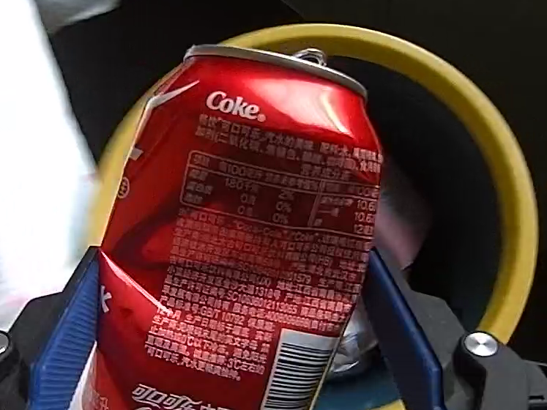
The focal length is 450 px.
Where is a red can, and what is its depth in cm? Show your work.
Position in the image: (238, 239)
Opposite edges: (107, 227), (360, 291)
Apparent span = sqrt((360 - 107)**2 + (291 - 227)**2) = 261 px
Real span ~ 6.3 cm
Depth = focal length * real span / apparent span = 450 * 6.3 / 261 = 10.9 cm
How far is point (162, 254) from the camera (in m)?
0.100
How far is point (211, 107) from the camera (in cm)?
10.0
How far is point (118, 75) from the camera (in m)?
1.114
